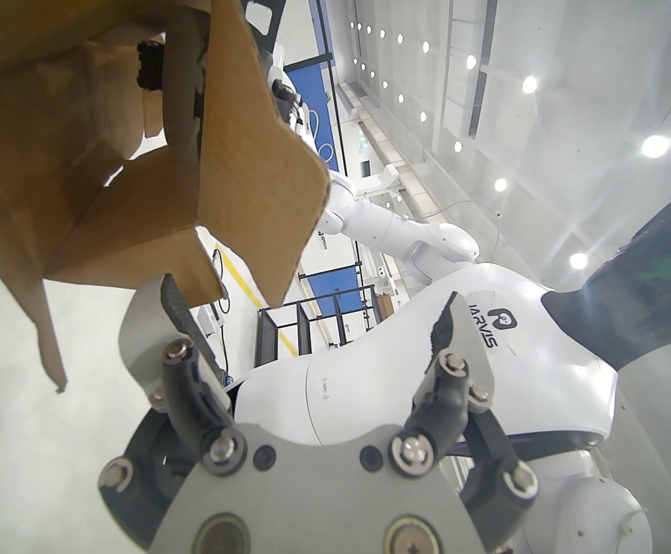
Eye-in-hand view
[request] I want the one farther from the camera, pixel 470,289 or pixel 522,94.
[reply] Pixel 522,94 is further away.
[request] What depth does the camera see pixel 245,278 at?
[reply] Pixel 245,278 sits about 2.27 m away.
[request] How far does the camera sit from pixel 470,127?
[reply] 4.08 m.
